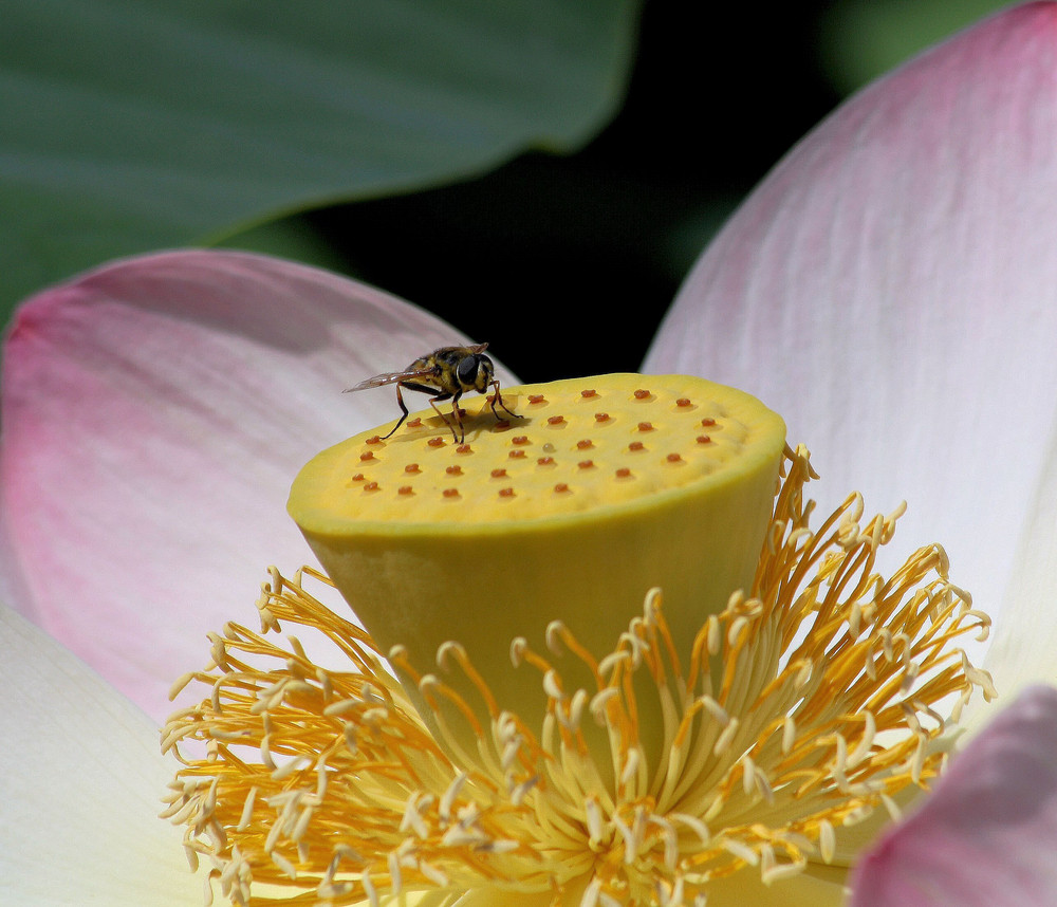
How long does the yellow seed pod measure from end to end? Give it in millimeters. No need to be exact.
33 millimeters
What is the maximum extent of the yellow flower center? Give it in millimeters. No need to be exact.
63 millimeters
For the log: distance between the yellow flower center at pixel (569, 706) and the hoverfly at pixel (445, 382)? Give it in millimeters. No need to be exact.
27 millimeters
